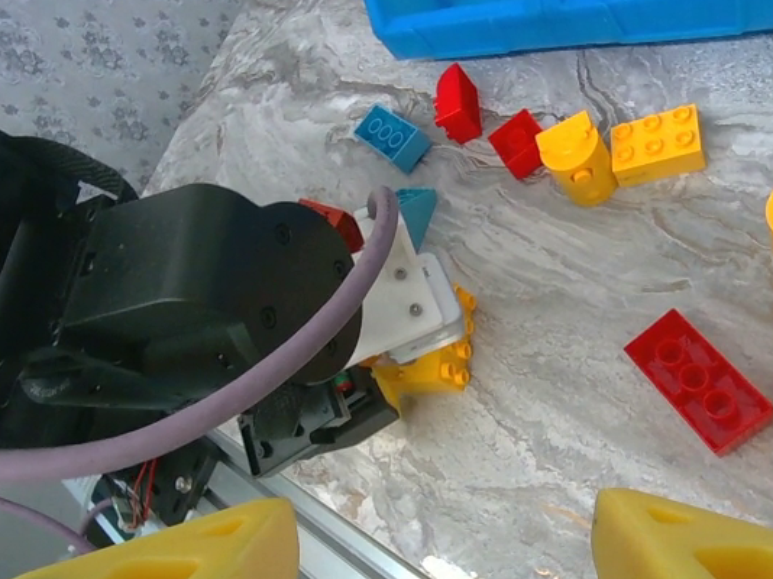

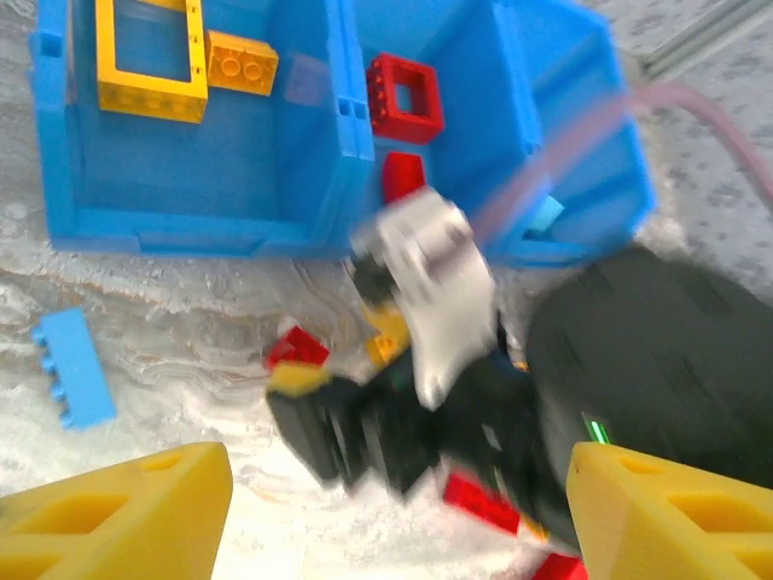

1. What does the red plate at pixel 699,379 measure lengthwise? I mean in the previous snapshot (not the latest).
around 65 mm
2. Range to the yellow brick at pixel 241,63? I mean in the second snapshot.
around 350 mm
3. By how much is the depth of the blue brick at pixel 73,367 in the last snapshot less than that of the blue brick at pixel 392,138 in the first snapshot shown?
190 mm
